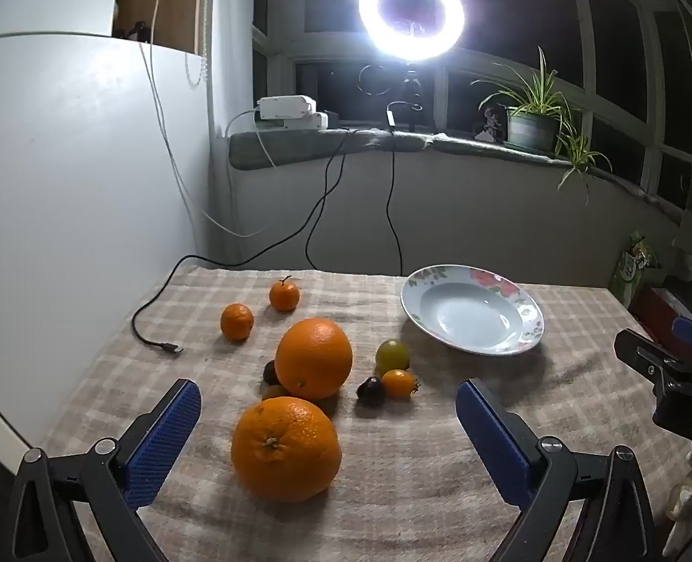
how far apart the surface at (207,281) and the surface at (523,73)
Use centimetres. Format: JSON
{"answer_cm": 156}
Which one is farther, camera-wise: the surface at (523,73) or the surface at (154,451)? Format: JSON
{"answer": "surface at (523,73)"}
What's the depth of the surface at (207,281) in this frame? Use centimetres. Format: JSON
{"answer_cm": 42}
